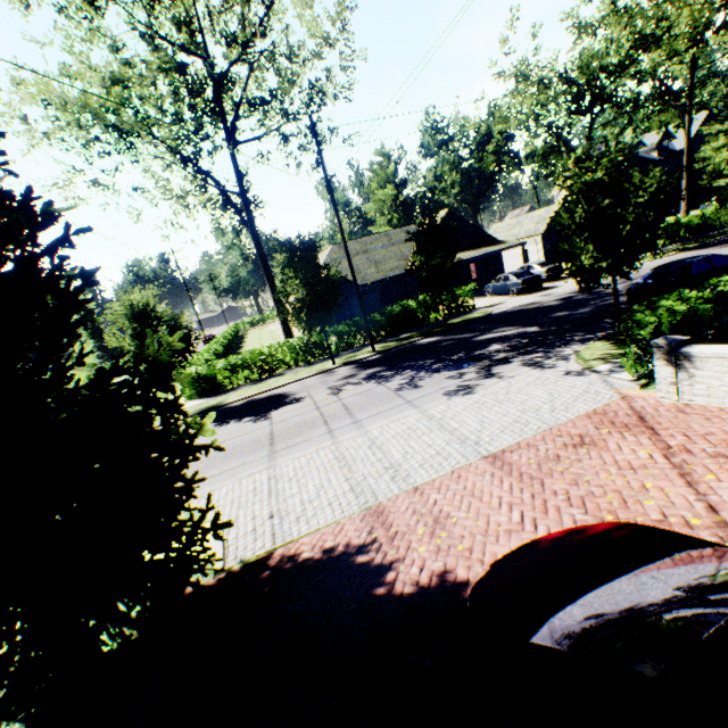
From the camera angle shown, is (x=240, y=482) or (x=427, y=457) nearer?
(x=427, y=457)

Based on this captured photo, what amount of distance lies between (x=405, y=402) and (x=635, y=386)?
611 centimetres

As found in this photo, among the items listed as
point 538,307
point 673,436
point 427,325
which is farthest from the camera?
point 427,325

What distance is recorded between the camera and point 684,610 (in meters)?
1.88

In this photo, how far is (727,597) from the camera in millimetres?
1836

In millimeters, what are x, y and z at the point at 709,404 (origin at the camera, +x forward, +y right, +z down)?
(6875, 6521, 763)

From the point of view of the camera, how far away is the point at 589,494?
5.40 metres

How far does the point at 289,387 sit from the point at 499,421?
11645 millimetres

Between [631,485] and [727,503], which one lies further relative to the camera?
[631,485]

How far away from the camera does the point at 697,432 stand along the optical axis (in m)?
6.09

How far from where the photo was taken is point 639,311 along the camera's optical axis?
8688 millimetres

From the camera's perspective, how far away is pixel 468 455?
794 centimetres

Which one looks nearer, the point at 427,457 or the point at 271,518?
the point at 271,518

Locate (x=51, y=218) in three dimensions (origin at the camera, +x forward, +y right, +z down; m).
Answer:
(3.73, -3.20, -1.49)

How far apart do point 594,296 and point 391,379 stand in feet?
41.2

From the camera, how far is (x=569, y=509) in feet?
17.1

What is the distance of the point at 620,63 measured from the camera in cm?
2086

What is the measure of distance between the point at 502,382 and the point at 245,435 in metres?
8.97

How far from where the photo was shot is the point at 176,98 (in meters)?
19.4

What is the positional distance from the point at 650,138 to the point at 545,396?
56.9 meters

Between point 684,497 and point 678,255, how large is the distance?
27.0 metres

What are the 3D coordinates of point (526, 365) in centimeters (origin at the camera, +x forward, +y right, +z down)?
(1216, 541, 6)

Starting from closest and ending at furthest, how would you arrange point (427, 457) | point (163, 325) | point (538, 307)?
point (427, 457)
point (163, 325)
point (538, 307)
